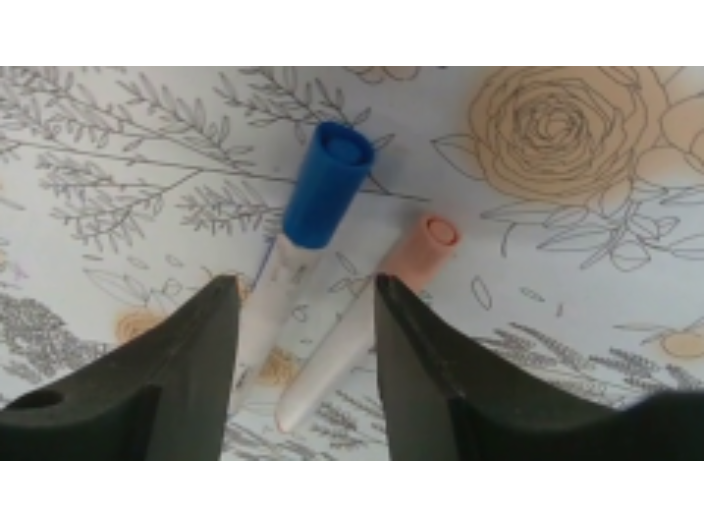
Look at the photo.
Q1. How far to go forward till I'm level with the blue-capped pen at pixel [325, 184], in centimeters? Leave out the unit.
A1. 1.6

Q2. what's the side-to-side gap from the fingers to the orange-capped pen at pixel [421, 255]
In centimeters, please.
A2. 3.1 to the right

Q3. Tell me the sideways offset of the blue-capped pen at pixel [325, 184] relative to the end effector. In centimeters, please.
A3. 0.5 to the right

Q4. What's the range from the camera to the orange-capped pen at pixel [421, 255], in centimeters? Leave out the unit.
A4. 16.4

